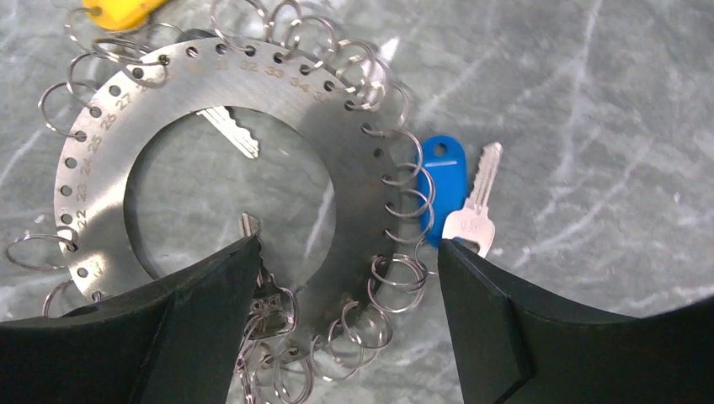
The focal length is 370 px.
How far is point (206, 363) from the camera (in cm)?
9.7
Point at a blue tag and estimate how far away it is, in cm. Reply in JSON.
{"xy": [444, 155], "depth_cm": 15.5}
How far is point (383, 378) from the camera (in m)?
0.17
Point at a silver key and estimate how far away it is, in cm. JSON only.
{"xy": [237, 134], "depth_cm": 15.3}
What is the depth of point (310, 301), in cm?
16.0
